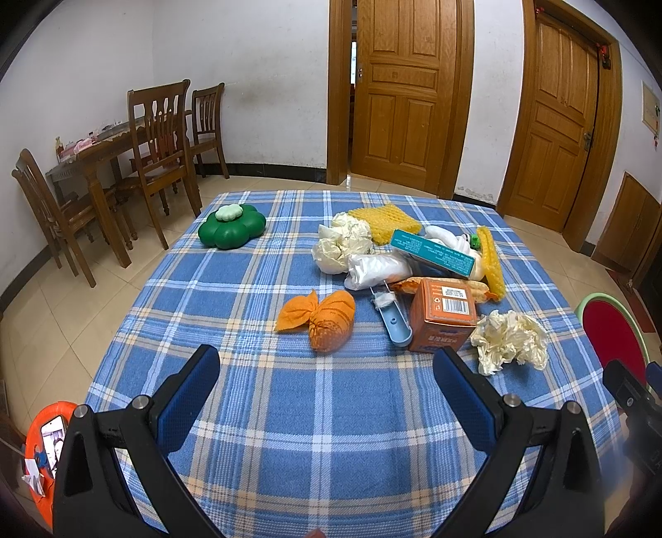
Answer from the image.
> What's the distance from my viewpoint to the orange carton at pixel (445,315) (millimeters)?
Depth: 168 millimeters.
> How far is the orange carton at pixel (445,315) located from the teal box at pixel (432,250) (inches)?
Best guess: 3.1 inches.
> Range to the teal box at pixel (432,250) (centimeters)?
Looks like 22.5 centimeters.
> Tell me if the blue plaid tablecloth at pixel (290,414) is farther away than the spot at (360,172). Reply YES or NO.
NO
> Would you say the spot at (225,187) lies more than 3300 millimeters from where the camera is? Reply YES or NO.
NO
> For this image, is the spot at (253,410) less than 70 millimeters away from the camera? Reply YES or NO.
NO
